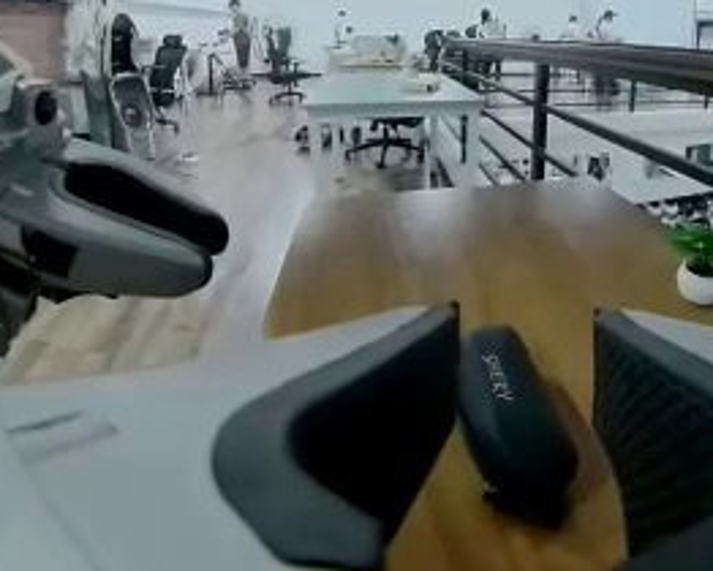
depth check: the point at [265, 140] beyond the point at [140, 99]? yes
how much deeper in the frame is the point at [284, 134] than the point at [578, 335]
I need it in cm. 396 cm
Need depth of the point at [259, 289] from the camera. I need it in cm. 208 cm
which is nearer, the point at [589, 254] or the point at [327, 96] the point at [589, 254]
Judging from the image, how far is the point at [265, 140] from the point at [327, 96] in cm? 262 cm
